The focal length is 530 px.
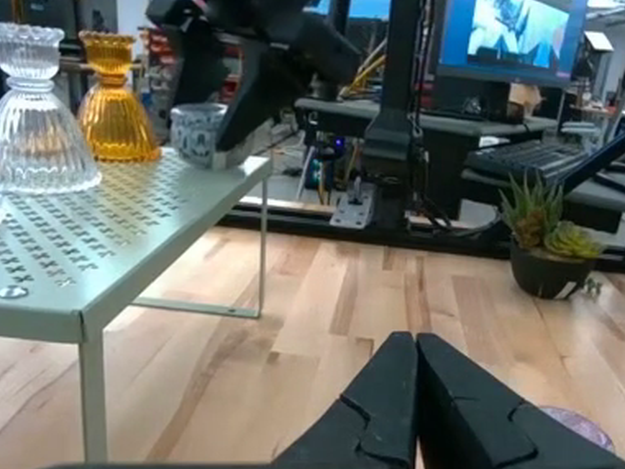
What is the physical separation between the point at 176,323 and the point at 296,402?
0.13 metres

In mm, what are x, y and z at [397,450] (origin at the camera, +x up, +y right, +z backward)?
(-25, 10, -59)

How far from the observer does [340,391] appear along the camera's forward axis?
1.147 ft

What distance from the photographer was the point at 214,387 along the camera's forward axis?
13.61 inches

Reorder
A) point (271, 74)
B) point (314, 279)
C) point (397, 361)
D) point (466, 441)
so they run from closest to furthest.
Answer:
point (466, 441)
point (397, 361)
point (271, 74)
point (314, 279)

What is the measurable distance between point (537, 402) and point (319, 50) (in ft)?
0.94

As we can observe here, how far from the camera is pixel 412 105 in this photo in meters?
0.68

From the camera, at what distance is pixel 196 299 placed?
0.45m

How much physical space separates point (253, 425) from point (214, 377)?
0.05 meters

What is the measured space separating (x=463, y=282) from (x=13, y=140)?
0.38 metres

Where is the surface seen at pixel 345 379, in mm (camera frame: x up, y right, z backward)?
(-100, 23, -361)

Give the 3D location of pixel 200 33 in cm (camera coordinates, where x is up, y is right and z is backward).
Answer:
(14.8, -8.1, -41.2)

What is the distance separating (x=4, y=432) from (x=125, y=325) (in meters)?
0.12

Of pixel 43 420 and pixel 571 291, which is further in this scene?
pixel 571 291

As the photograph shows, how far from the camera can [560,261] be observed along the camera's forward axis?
0.50m

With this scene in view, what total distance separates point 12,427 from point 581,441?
1.077 ft

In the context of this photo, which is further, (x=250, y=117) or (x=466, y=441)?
(x=250, y=117)

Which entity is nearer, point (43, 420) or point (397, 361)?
point (397, 361)

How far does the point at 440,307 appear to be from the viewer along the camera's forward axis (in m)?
0.46

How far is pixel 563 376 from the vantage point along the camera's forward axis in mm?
375

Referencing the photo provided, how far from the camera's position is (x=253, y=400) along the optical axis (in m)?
0.34

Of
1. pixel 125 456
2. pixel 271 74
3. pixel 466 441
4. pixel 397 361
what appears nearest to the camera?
pixel 466 441

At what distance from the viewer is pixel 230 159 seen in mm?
391
